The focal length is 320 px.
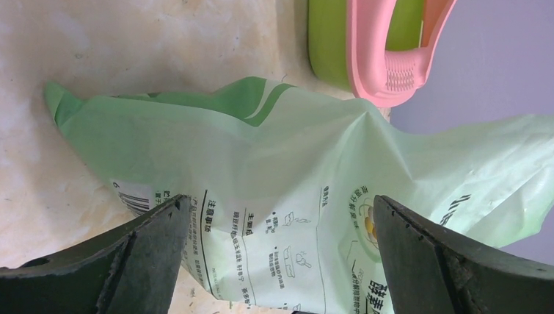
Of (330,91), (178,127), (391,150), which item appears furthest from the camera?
(330,91)

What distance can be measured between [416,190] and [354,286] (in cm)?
8.2

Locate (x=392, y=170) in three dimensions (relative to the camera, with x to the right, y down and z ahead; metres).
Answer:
(0.058, 0.007, 0.157)

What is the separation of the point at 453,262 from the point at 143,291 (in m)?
0.091

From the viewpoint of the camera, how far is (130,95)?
9.58 inches

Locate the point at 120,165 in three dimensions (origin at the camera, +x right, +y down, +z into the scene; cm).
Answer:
(-9.2, 0.5, 18.7)

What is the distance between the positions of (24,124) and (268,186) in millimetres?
156

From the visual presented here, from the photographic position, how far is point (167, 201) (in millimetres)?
133

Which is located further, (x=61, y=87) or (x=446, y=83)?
(x=446, y=83)

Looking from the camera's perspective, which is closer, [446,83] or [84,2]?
[84,2]

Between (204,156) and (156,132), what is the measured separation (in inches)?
1.34

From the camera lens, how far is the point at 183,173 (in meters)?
0.174

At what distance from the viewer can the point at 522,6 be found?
605 mm

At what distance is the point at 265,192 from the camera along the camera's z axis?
16.5cm

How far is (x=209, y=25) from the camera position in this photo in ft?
0.961

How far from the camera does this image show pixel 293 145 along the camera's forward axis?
16.5 cm

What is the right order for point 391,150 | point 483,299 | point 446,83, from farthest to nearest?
point 446,83
point 391,150
point 483,299

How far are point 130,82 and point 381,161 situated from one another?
7.59 inches

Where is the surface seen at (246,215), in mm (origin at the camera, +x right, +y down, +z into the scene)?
(-16, 31, 167)

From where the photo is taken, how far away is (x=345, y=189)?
175mm

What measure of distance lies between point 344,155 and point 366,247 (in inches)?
2.29

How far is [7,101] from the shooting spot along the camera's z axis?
7.31 inches
